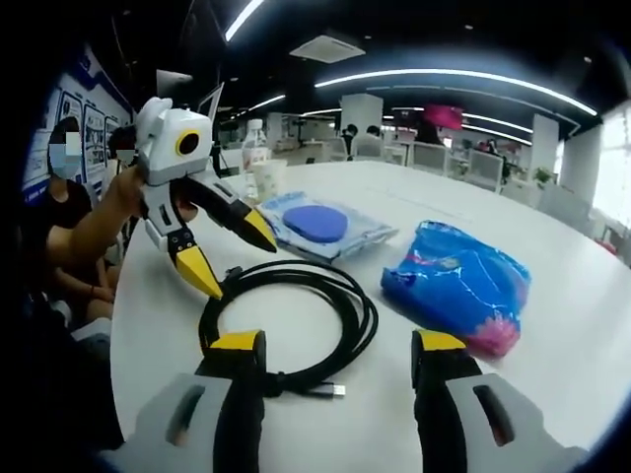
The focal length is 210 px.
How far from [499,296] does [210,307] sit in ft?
0.751

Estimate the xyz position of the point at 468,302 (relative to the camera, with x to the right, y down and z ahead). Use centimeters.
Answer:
(9.9, 4.7, 13.0)

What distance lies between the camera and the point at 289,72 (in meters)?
3.310

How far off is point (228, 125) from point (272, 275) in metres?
5.703

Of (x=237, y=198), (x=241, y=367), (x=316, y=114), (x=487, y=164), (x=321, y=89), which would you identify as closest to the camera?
(x=241, y=367)

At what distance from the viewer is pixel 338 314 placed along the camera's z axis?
0.164 meters

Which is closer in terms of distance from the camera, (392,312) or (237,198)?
(392,312)

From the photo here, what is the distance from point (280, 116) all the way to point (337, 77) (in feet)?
5.678

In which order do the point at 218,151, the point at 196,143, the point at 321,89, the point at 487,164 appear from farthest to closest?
the point at 321,89 → the point at 487,164 → the point at 218,151 → the point at 196,143

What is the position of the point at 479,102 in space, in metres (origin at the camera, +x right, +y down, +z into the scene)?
(3.013, -2.902, 2.924)

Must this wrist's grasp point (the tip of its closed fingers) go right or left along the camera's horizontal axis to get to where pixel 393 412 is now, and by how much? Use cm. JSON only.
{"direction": "right", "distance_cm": 2.3}

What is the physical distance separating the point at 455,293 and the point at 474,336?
3.9 centimetres

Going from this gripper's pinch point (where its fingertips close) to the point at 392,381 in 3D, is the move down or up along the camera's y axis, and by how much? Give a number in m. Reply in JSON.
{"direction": "down", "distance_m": 0.037}

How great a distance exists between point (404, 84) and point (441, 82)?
32.03 inches

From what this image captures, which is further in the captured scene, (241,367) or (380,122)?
(380,122)

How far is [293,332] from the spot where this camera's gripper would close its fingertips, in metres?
0.050

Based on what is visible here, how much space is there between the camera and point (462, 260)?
15.3cm

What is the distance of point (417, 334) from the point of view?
100 millimetres

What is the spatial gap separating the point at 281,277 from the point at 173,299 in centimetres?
12.0

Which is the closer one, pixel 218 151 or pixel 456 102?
pixel 218 151

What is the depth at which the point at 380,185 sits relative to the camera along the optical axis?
57.6cm

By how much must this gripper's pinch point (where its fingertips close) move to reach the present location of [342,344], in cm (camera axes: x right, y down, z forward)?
(-0.8, 1.6, 0.2)

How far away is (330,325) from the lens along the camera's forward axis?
153 millimetres

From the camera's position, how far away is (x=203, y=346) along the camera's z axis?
113 mm

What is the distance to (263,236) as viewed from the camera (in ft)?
0.665

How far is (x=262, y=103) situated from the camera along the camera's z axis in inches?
164.41

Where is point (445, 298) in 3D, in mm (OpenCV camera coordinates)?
(83, 45, 142)
